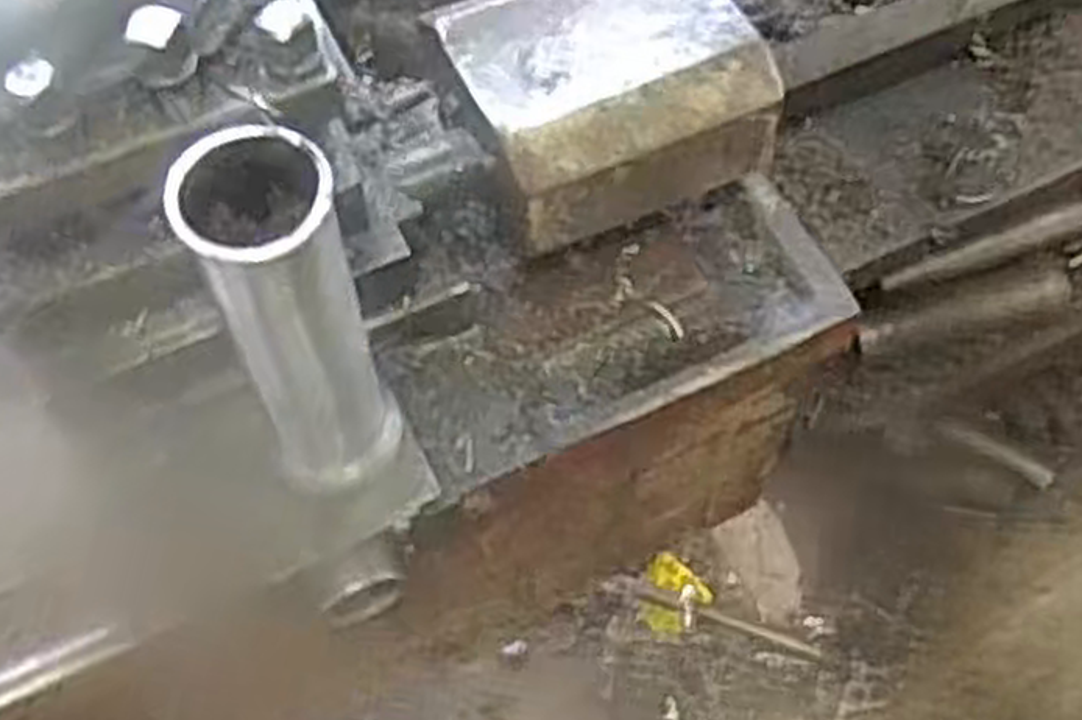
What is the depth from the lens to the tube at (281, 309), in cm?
46.9
